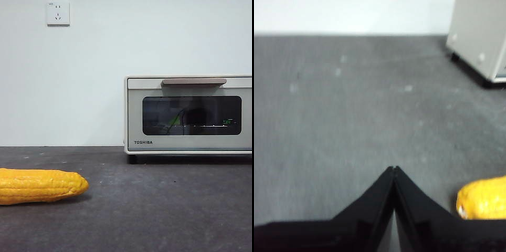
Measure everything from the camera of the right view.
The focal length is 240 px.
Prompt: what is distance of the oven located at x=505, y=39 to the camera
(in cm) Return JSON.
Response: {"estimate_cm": 39.0}

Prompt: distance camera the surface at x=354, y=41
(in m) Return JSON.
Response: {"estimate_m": 0.640}

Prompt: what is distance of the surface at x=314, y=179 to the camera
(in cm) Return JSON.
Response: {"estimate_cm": 26.5}

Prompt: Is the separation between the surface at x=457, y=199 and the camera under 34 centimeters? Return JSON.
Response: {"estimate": true}

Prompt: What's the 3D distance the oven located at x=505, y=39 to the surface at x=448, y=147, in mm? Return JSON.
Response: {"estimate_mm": 220}

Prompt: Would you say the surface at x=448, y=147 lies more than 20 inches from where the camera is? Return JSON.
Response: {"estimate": false}

